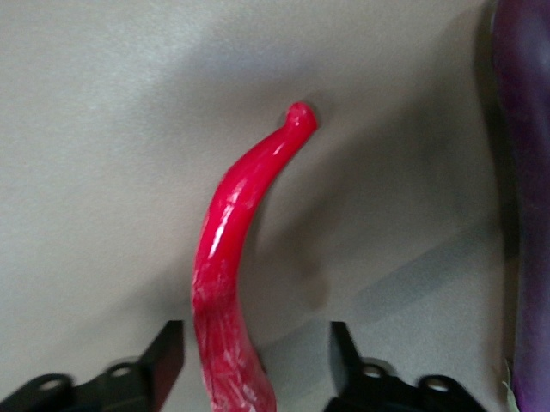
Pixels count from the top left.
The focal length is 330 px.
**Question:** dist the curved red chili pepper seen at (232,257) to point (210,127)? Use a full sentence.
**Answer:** The straight-line distance between the curved red chili pepper seen at (232,257) and point (210,127) is 51 mm.

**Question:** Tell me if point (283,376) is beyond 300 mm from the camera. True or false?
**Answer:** false

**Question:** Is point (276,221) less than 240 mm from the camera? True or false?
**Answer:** true

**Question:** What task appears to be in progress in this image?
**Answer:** The gripper appears to be approaching a red chili pepper in order to grasp it.

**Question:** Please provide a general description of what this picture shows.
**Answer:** The picture shows a glossy, curved red chili pepper on a plain surface between two black gripper fingers, with part of a dark purple object at the right edge.

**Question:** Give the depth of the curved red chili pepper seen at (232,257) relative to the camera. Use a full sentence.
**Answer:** The curved red chili pepper seen at (232,257) is at a depth of 127 mm.

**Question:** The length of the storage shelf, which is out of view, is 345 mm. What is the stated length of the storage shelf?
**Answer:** The stated length of the storage shelf is 345 mm.

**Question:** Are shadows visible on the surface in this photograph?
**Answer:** Yes, they are.

